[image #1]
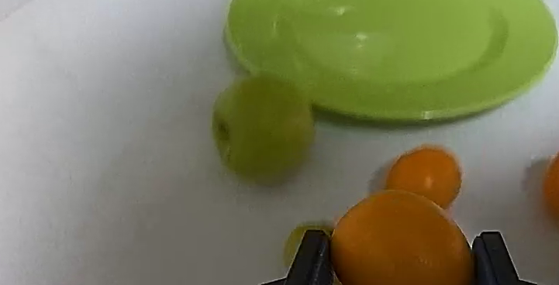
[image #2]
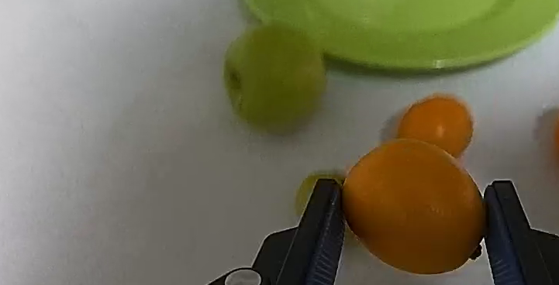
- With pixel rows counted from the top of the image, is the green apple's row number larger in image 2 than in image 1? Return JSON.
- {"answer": "no"}
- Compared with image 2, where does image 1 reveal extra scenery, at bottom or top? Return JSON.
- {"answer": "top"}
